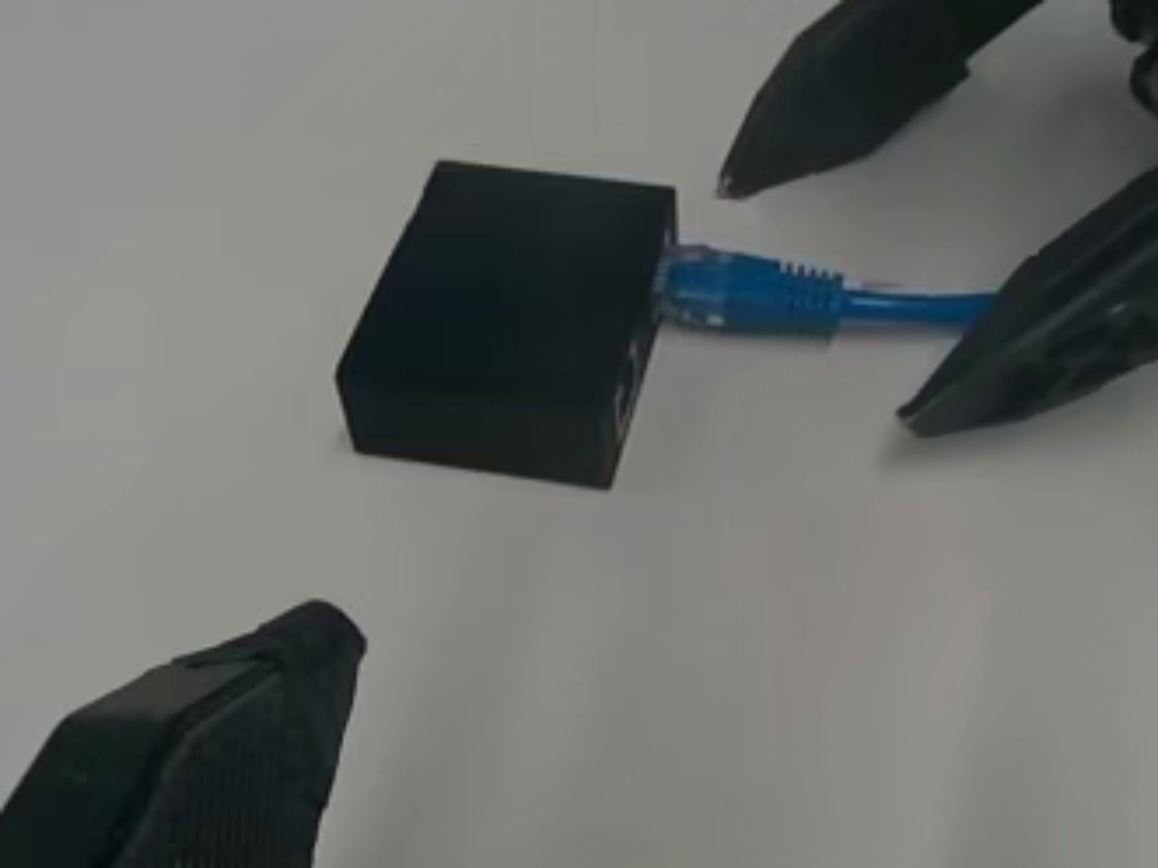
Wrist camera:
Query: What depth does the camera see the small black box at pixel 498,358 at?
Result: 0.216 m
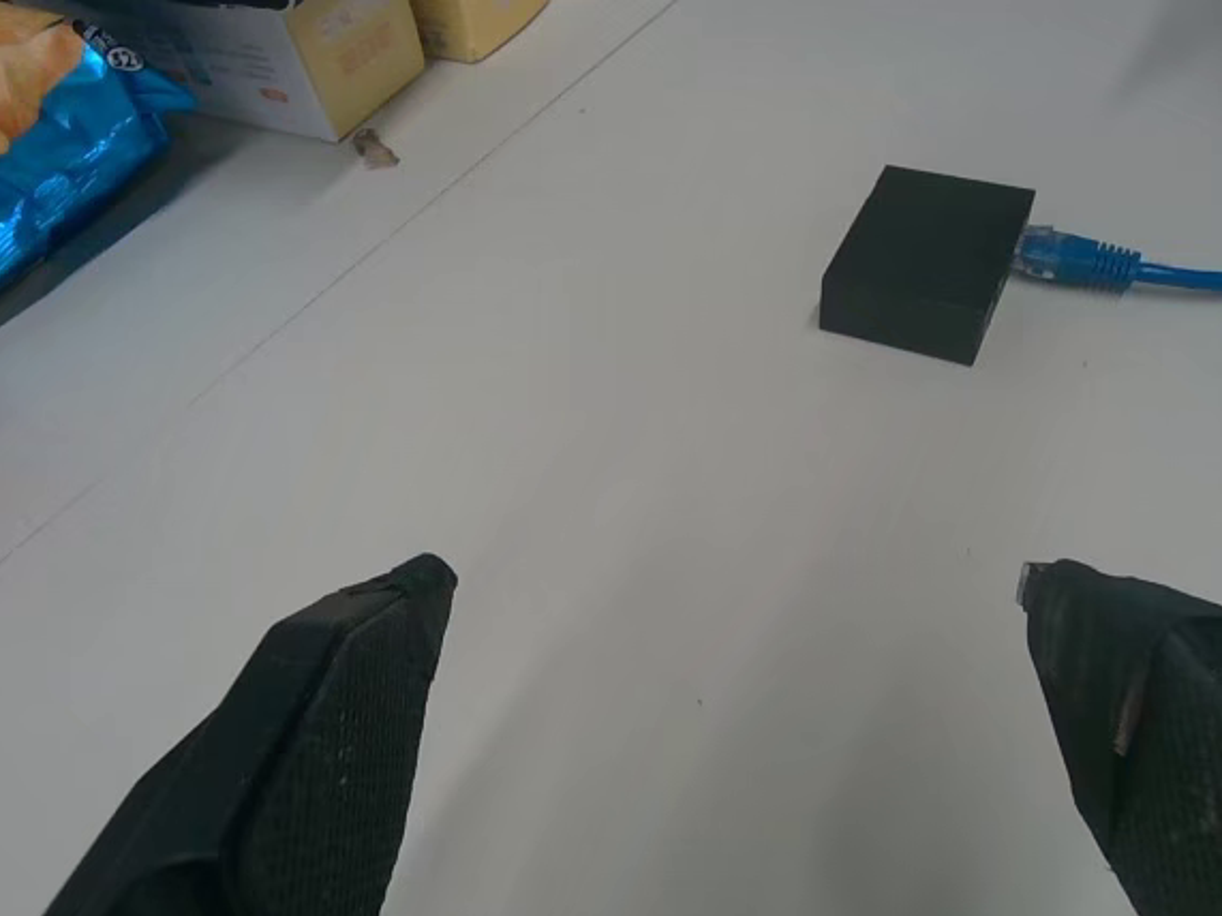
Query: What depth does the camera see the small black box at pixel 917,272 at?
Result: 0.225 m
